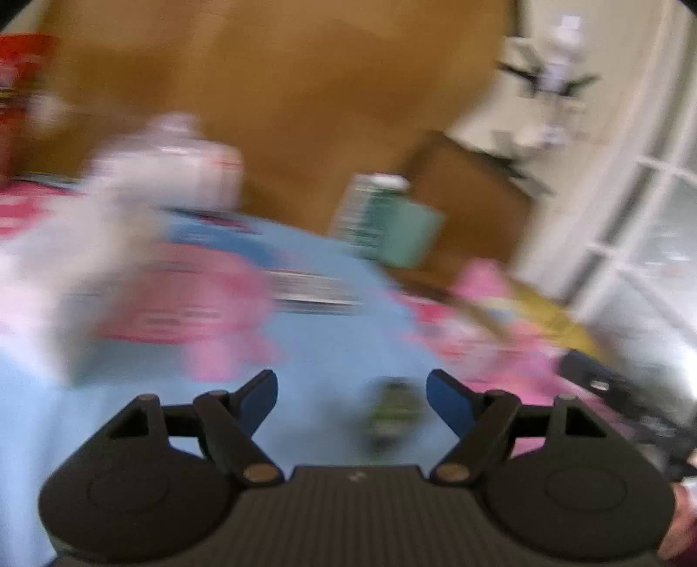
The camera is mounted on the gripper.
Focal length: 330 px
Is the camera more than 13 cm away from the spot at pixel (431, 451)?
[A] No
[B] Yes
[B]
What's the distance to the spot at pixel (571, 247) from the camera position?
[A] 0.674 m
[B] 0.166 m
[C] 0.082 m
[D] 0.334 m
[A]
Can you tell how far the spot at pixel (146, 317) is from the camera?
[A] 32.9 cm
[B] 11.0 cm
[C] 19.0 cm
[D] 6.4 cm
[C]
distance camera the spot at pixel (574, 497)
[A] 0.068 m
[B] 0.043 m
[B]
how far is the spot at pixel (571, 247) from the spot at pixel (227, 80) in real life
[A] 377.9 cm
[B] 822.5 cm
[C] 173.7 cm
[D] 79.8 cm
[D]
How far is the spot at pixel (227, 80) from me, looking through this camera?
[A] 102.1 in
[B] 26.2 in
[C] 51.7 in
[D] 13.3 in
[D]
